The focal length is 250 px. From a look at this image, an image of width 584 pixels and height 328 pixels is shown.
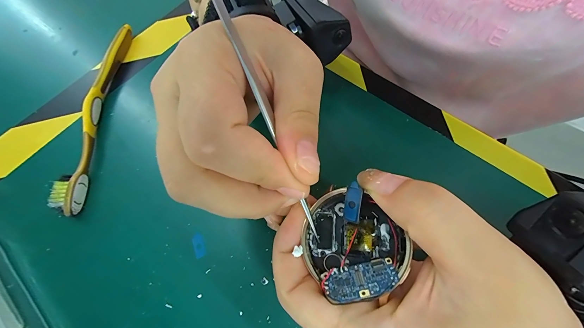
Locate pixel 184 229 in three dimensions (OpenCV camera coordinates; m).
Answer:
(-0.075, 0.046, 0.177)

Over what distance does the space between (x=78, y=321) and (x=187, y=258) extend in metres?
0.072

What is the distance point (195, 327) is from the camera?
0.507 ft

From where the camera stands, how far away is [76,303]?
161mm

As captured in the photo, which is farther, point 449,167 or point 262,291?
point 449,167

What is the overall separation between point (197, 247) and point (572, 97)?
0.276m

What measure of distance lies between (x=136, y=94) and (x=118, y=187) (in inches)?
3.37

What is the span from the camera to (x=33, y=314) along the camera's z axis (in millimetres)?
162

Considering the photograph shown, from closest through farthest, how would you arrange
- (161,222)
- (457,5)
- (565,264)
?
(565,264), (457,5), (161,222)

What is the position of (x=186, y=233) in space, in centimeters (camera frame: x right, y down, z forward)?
(-7.3, 4.8, 17.6)

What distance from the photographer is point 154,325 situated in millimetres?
155

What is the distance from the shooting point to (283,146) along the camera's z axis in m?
0.095

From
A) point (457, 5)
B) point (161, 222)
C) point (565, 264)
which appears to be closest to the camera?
point (565, 264)

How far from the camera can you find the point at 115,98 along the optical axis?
228mm

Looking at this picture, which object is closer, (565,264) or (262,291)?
(565,264)

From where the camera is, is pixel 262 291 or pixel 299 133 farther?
pixel 262 291

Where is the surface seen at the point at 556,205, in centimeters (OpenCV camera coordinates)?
(10.1, 1.6, 9.6)

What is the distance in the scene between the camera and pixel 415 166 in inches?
7.47

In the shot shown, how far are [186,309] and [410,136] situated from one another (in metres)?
0.198

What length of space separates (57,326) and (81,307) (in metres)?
0.017

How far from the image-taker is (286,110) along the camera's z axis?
0.332ft

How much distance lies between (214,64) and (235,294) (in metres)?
0.138

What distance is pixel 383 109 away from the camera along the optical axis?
0.207m
